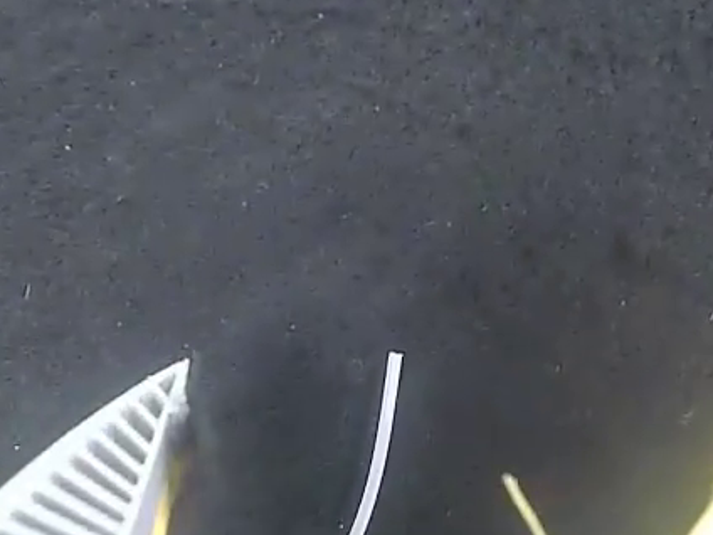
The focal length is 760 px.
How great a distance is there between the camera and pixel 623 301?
204 millimetres

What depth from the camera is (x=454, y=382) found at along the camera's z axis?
19.1 cm

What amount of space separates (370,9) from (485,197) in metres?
0.052

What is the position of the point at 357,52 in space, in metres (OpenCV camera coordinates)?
(0.000, -0.049, 0.177)

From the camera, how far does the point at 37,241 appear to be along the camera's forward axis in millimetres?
159

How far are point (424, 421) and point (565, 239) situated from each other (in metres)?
0.058

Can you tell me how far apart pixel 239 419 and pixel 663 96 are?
13.3 centimetres

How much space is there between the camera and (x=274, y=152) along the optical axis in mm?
173

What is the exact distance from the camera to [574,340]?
0.657ft

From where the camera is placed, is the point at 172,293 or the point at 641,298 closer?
the point at 172,293

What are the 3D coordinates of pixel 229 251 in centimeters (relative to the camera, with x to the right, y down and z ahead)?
(-2.9, -0.4, 17.2)

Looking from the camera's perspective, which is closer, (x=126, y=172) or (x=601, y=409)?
(x=126, y=172)

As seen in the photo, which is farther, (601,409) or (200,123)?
(601,409)

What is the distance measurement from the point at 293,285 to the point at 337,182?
0.085ft

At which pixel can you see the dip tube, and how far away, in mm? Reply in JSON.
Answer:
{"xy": [362, 517], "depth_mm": 187}

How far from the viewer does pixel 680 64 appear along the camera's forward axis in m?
0.203

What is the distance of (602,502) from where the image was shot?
0.207 meters

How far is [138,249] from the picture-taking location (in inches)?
6.52
